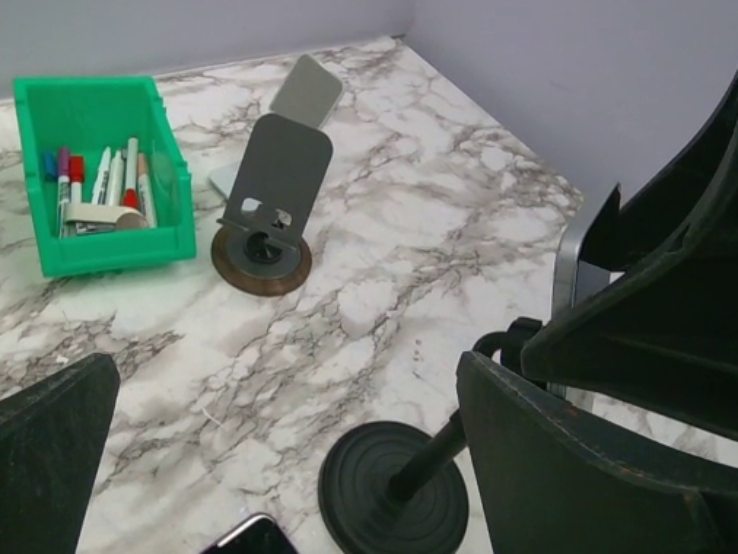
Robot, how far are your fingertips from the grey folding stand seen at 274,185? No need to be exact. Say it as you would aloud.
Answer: Three hundred thirty-five millimetres
